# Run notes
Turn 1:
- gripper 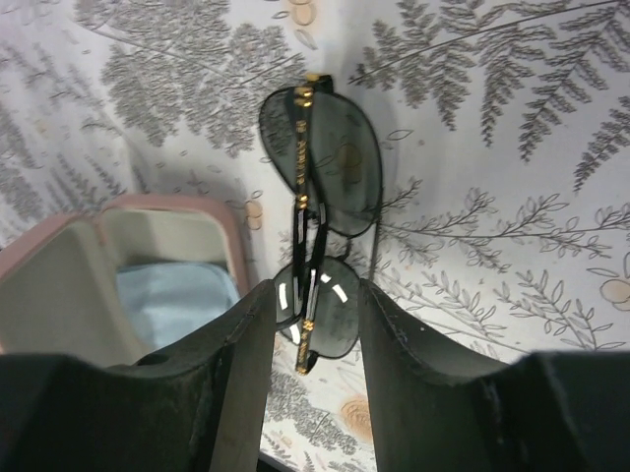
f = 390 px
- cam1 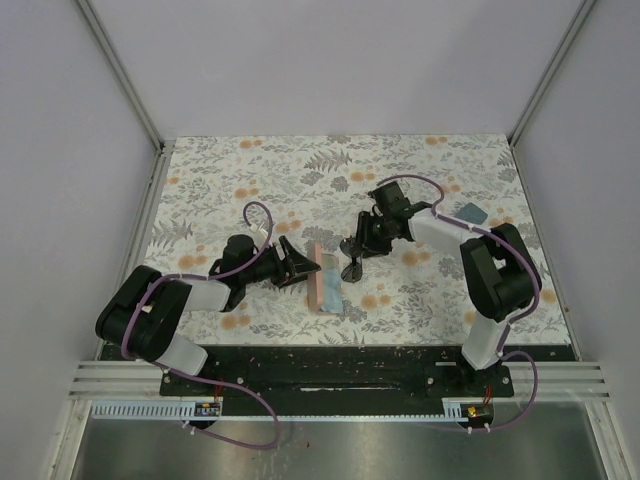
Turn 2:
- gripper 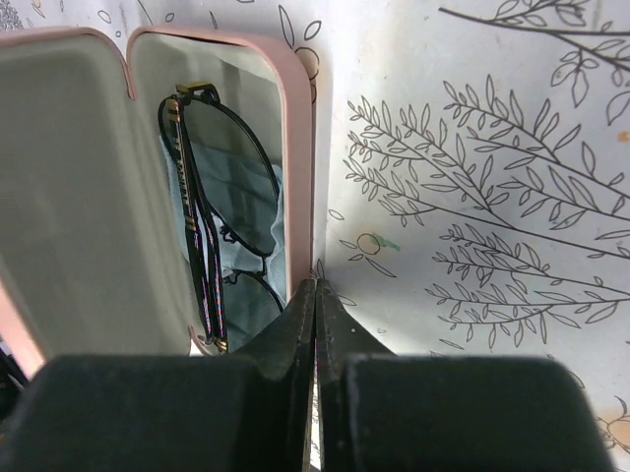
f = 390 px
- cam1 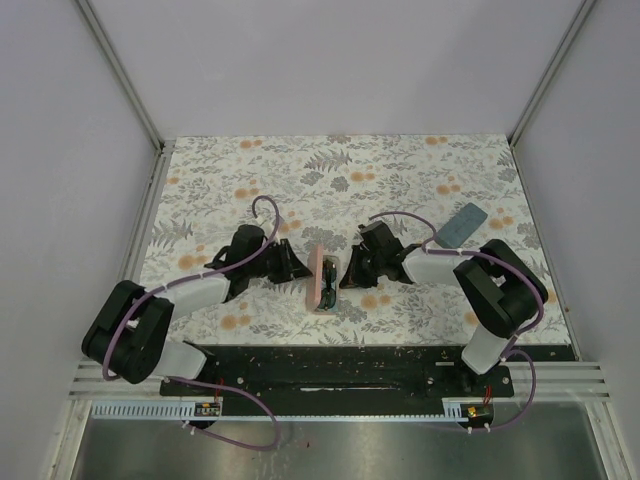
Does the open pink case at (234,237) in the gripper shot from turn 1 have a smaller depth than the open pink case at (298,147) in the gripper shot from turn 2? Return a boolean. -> False
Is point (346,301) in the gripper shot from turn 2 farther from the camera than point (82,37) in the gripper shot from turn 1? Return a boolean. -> False
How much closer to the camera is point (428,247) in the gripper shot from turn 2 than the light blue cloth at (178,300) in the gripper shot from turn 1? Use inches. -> 4 inches.
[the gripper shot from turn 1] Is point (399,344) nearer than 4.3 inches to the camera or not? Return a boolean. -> True
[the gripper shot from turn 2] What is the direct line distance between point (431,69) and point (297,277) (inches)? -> 3 inches.
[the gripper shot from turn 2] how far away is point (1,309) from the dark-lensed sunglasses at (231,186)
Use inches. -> 3 inches.
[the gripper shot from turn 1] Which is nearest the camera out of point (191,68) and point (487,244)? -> Point (487,244).
